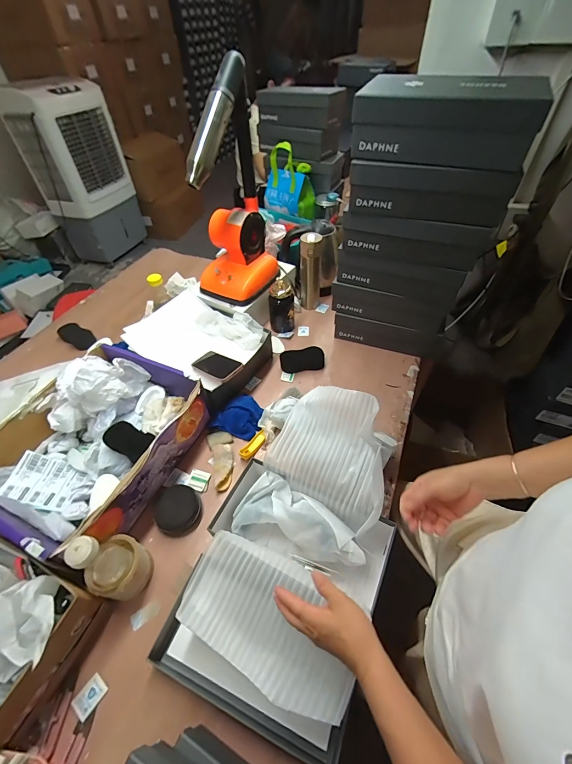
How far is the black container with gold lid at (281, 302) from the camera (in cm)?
98.7
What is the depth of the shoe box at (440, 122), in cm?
59.2
